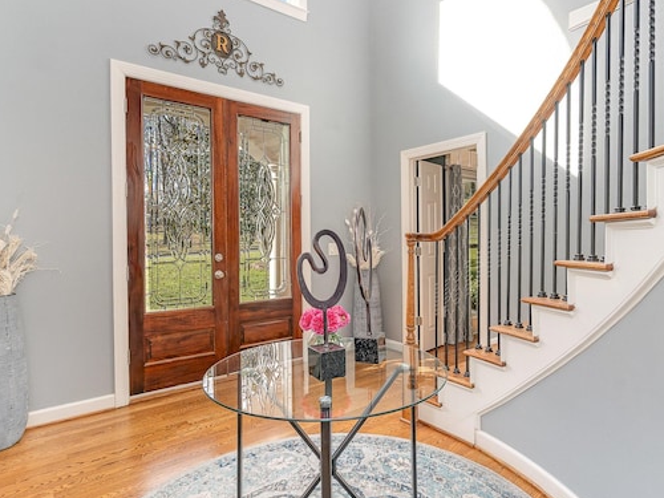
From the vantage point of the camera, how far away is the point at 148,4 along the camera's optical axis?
3.16 meters

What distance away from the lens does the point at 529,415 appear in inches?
75.2

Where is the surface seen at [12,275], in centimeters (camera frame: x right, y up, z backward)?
(-189, -16, -255)

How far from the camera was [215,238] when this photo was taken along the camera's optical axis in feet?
11.3

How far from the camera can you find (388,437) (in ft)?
7.92

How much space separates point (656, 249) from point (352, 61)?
148 inches

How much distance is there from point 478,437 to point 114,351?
2517 mm

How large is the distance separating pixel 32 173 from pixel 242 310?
175 cm

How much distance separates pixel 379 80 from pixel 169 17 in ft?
6.95

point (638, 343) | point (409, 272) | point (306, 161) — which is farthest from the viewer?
point (306, 161)

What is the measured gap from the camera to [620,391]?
1472 millimetres

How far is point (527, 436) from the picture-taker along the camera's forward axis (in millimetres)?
1920

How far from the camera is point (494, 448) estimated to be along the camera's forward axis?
82.8 inches

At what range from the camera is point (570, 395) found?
1697 millimetres

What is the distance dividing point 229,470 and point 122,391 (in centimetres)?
132

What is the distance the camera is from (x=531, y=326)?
6.47 feet

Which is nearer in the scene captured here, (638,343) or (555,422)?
(638,343)

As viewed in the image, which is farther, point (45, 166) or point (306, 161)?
point (306, 161)

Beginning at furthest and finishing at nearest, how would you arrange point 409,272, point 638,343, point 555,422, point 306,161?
point 306,161, point 409,272, point 555,422, point 638,343

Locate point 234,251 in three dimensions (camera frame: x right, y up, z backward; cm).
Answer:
(-82, -2, -354)

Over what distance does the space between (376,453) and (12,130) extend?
295 cm

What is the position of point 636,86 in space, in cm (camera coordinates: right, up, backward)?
(112, 59, -144)

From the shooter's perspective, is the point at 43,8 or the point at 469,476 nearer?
the point at 469,476
